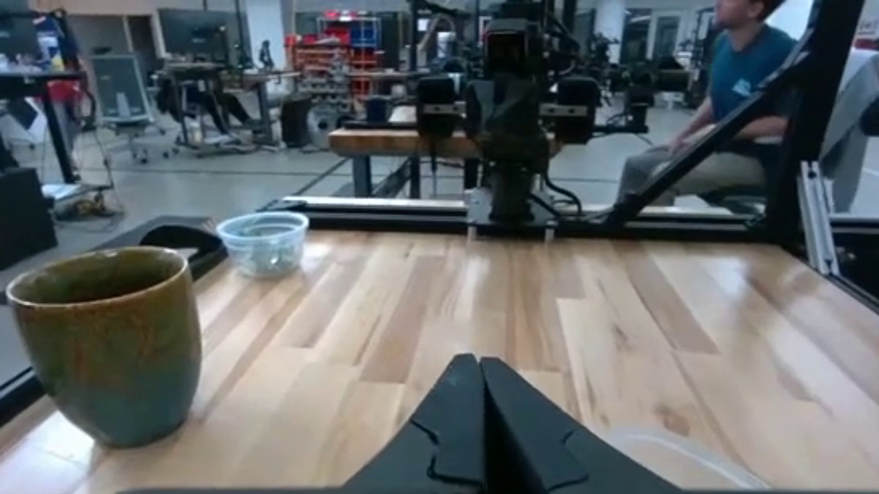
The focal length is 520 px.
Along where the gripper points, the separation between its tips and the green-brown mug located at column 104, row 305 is 169 millimetres.
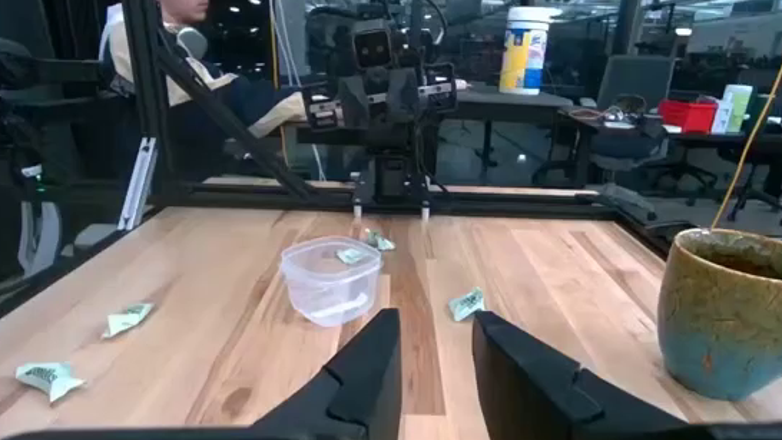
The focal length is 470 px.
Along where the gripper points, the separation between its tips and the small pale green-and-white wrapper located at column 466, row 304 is 327 millimetres.
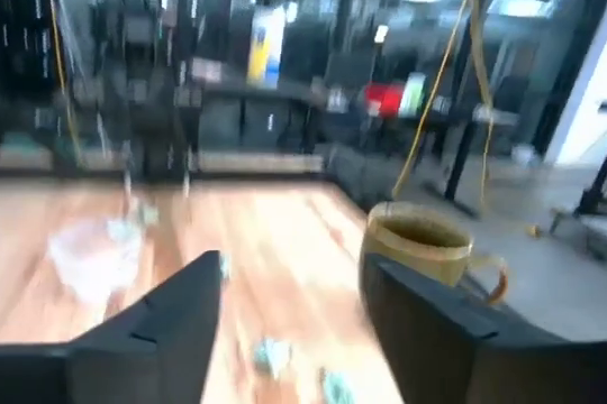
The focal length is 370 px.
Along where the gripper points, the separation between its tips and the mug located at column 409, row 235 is 274 millimetres.
